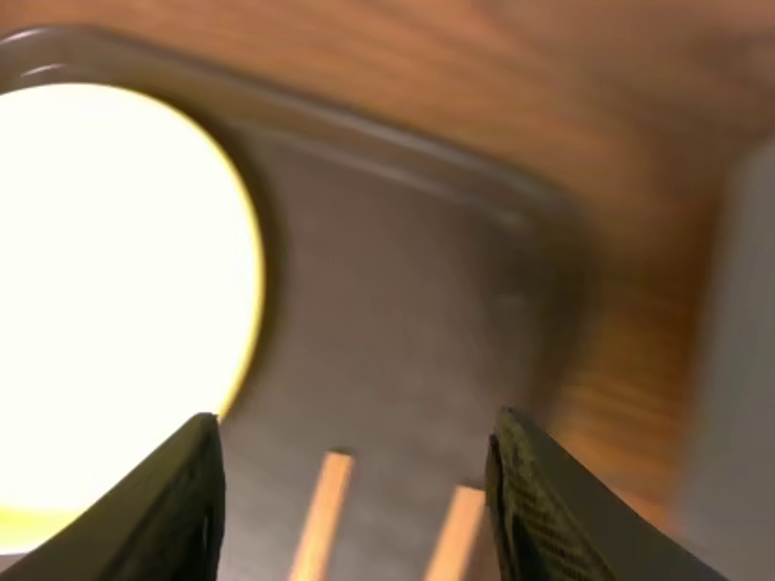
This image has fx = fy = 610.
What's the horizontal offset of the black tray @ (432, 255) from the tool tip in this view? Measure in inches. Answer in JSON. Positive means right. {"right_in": 1.4}
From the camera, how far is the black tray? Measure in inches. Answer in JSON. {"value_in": 9.8}
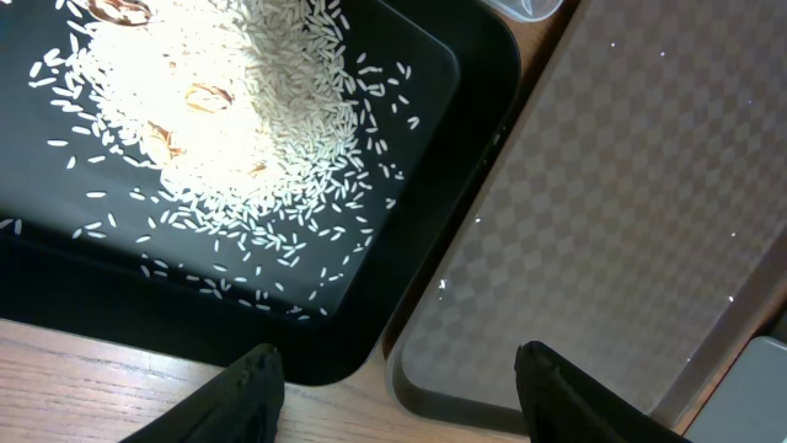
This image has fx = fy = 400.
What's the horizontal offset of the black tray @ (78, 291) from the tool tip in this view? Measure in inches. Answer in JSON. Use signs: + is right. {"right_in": -5.4}
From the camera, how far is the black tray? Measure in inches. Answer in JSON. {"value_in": 6.7}
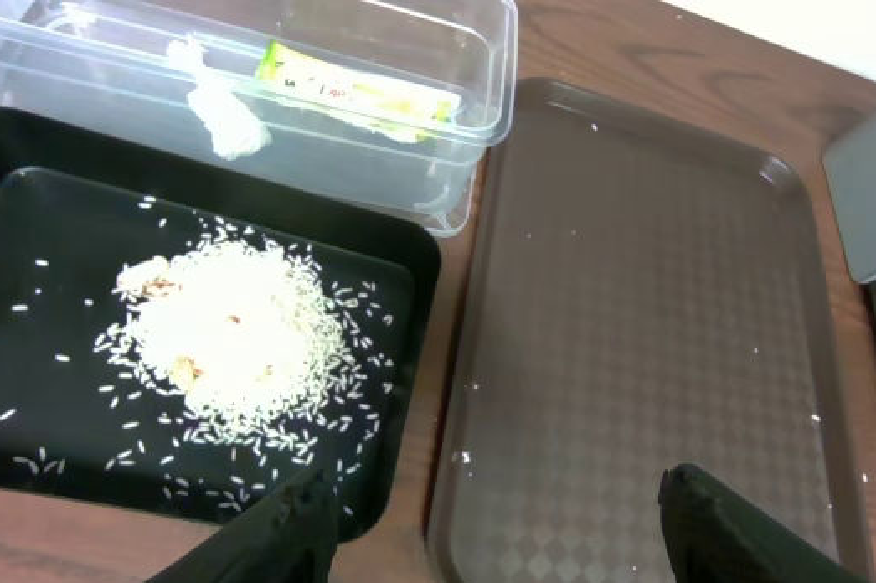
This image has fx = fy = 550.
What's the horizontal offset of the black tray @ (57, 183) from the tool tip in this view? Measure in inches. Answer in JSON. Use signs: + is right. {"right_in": -10.5}
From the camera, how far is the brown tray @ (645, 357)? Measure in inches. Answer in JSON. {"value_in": 15.5}
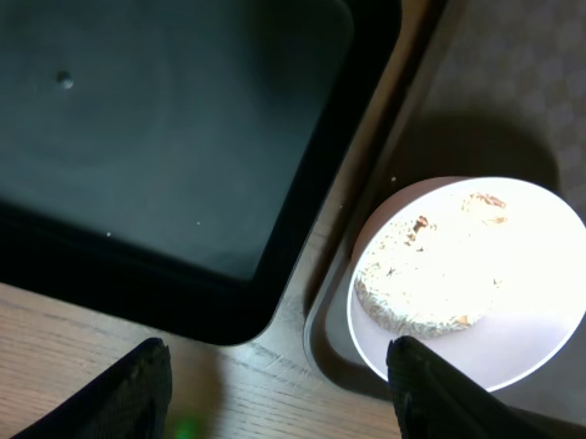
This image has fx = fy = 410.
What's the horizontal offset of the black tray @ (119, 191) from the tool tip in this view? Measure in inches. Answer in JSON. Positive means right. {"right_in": -3.3}
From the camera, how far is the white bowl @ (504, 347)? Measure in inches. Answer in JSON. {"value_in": 8.3}
